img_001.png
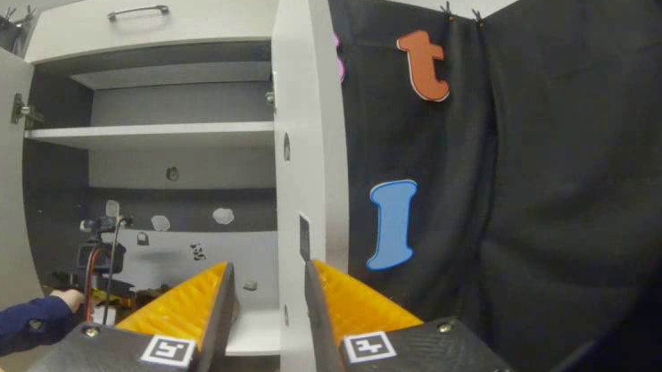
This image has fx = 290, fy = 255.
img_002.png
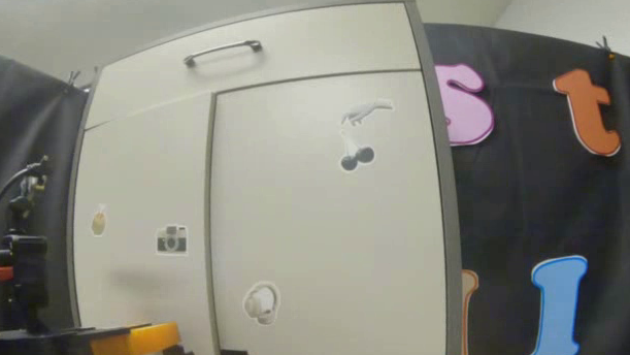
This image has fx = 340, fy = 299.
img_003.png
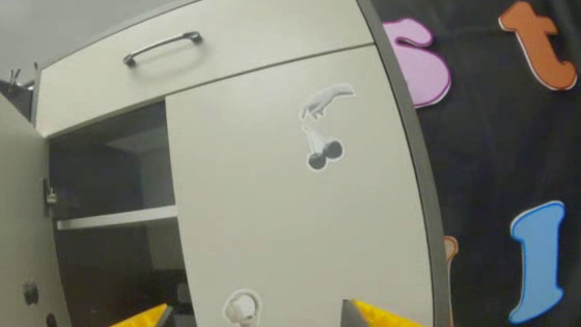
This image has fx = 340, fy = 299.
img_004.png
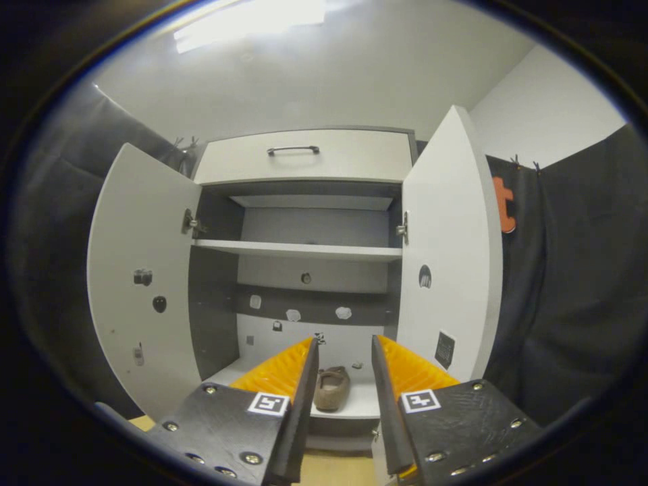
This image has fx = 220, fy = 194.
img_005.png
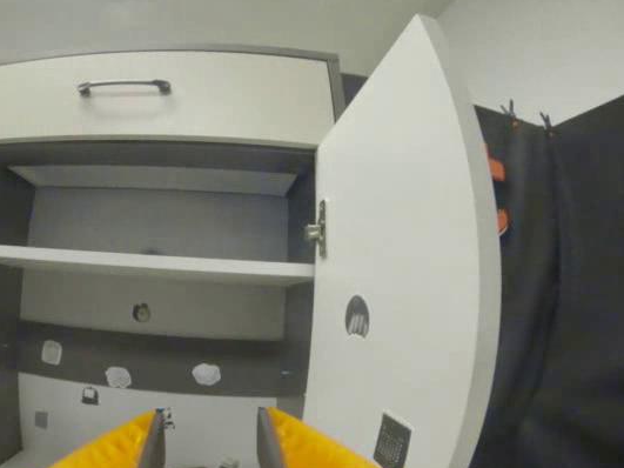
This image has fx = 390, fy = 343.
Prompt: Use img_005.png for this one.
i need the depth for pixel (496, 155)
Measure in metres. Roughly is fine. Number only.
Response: 0.96

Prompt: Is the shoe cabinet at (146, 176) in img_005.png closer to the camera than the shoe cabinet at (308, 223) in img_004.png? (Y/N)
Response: Y

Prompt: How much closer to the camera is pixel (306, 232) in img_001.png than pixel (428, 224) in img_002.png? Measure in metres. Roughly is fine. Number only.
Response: 0.10

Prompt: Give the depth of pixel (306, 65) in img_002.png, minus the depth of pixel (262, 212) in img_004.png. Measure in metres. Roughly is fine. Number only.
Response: -0.32

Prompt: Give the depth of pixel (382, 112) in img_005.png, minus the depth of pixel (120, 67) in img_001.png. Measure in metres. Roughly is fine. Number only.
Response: -0.12

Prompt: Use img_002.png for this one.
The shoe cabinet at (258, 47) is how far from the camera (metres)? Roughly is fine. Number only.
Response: 0.42

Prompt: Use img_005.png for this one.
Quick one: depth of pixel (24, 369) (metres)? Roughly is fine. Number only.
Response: 0.51

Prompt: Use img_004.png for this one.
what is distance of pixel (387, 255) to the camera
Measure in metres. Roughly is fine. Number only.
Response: 0.41

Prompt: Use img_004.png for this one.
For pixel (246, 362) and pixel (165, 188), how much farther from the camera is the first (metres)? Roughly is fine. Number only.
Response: 0.29

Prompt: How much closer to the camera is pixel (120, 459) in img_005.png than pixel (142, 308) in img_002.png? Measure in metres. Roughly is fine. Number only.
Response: 0.25

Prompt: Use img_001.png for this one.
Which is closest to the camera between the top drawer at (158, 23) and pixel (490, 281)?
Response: top drawer at (158, 23)

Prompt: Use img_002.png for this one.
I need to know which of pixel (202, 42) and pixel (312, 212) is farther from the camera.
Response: pixel (202, 42)

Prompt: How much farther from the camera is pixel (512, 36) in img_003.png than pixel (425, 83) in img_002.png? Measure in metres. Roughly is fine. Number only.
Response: 0.28

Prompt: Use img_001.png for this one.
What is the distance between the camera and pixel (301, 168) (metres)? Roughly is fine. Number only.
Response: 0.22

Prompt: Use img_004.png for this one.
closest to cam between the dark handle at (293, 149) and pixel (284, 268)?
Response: dark handle at (293, 149)

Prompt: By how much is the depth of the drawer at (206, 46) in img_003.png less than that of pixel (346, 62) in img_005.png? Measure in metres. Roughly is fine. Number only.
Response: 1.96

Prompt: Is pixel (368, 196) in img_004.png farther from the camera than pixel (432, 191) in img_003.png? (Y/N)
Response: Y

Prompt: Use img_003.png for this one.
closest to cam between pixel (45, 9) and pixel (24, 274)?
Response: pixel (24, 274)

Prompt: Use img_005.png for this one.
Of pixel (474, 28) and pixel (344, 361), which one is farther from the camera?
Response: pixel (474, 28)

